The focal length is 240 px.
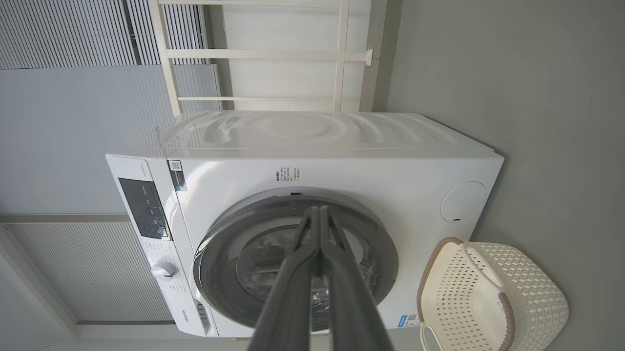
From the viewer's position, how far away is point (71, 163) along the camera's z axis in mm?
1191

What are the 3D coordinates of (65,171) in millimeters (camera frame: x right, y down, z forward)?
(-1275, -5, 1203)

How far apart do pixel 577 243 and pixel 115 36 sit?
1528mm

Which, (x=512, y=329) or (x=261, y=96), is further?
(x=261, y=96)

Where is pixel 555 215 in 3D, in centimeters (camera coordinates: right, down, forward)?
(38.3, 6.8, 35.8)

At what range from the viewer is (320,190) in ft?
1.431

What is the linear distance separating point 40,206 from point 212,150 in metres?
1.589

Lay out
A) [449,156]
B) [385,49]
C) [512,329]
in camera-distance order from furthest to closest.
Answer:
[385,49], [449,156], [512,329]

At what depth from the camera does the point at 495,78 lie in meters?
0.470

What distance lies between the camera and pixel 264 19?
0.953 metres

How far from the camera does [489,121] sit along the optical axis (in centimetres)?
48.7

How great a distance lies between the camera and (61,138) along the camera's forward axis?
1136mm

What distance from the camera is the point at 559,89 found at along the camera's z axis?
34.9cm

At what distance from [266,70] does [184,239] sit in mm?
804

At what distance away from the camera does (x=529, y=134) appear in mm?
403

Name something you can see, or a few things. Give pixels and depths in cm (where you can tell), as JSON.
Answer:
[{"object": "door", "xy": [381, 253], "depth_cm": 48.0}, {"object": "white rack", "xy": [273, 53]}]

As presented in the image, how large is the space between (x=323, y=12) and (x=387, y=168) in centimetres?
82.1
